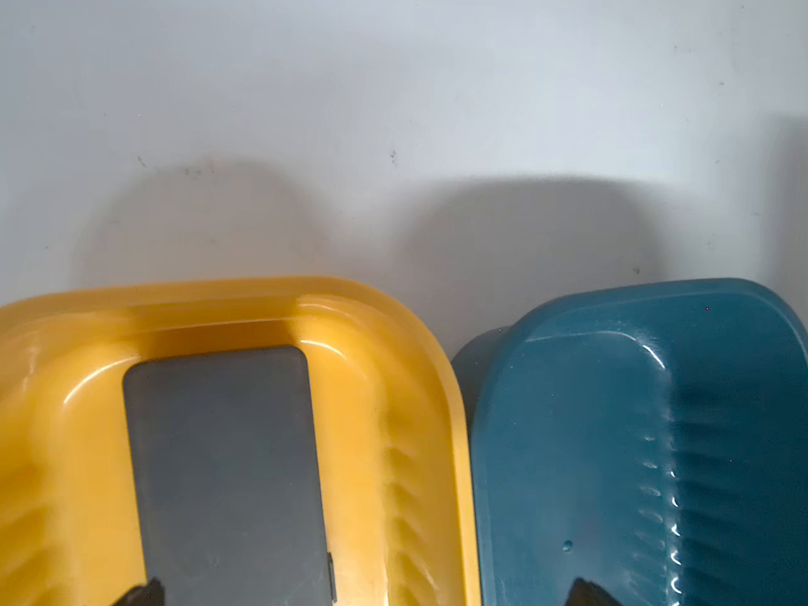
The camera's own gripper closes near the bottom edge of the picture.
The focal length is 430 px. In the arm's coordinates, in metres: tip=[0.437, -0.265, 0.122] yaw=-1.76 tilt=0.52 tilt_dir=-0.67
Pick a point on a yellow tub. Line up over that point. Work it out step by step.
Yellow tub: at (6, 526)
Going straight down, the gripper lands at: (318, 500)
Error right in the image ≈ -0.108 m
Error up in the image ≈ -0.004 m
Image right, in the arm's axes = (cos(yaw), sin(yaw)) = (cos(-1.76), sin(-1.76)) = (-0.188, -0.982)
Image up, in the arm's axes = (-sin(yaw), cos(yaw)) = (0.982, -0.188)
Move = error right × image right + error up × image up = -0.108 × (-0.188, -0.982) + (-0.004) × (0.982, -0.188) = (0.016, 0.107) m
Goal = tip + move = (0.437, -0.265) + (0.016, 0.107) = (0.453, -0.158) m
Distance to move = √(0.016² + 0.107²) = 0.108 m
Lined up before moving (within 0.02 m)? 0.108 ≥ 0.02, so no
